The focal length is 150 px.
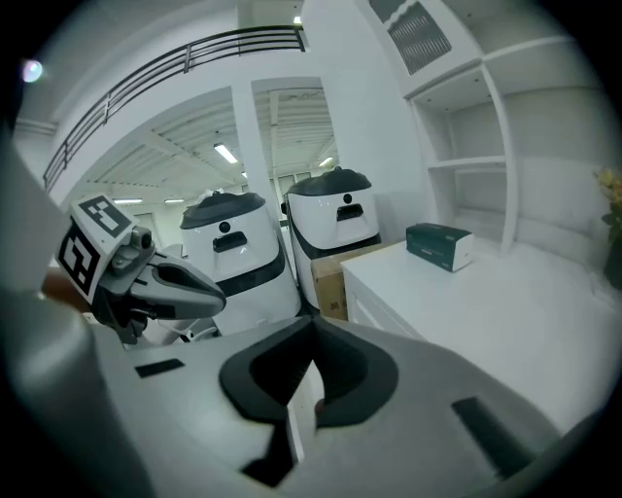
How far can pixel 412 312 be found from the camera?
0.665ft

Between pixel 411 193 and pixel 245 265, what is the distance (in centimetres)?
103.2

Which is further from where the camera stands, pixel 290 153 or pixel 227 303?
pixel 290 153

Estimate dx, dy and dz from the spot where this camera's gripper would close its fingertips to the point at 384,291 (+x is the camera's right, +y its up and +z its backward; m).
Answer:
(0.154, -0.045, -0.165)

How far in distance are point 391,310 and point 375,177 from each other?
1.06 meters

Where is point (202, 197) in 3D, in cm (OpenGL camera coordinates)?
(-57.2, 23.6, -64.2)

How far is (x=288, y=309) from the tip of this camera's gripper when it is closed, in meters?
0.90

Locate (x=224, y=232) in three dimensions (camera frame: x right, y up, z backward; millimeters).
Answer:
(-435, 50, -658)

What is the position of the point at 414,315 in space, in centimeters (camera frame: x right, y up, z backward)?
(16.8, -11.9, -19.6)

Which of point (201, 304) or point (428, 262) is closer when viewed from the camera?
point (201, 304)

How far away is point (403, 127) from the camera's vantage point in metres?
0.61

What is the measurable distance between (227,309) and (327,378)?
84.8 cm

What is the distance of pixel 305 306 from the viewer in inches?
41.69

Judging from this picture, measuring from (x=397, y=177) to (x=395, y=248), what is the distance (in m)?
0.64

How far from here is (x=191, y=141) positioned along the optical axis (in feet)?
6.44

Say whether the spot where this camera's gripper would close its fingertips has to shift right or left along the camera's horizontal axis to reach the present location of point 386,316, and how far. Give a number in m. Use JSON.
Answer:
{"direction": "right", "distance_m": 0.150}

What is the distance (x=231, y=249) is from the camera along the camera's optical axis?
70.6 centimetres

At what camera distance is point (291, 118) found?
2294 millimetres

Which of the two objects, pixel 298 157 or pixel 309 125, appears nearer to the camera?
pixel 309 125

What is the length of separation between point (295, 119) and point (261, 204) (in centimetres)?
272.4

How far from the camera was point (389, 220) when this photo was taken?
1.01 metres

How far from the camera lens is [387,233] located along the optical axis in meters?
1.07

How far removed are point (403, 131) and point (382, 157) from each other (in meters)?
0.25

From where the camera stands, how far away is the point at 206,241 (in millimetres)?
633

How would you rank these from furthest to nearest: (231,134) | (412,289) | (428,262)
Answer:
(231,134) > (428,262) > (412,289)

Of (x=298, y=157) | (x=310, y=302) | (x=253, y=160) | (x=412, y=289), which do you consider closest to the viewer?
(x=412, y=289)

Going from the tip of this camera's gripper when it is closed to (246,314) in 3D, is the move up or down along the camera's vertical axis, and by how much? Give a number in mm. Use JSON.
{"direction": "down", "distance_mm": 367}
